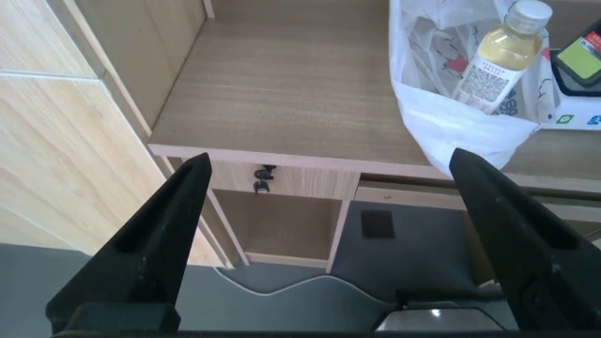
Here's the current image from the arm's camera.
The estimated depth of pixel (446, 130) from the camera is 371 mm.
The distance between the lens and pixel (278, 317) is 957 mm.
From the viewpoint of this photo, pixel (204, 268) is 1035 mm away.
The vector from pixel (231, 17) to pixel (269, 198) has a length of 582 mm.
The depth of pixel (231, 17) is 606 mm.
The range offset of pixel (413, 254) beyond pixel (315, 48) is 503 mm.
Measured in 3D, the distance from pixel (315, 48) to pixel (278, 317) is 789 mm.
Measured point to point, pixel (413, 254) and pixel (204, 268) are 715 mm apart.
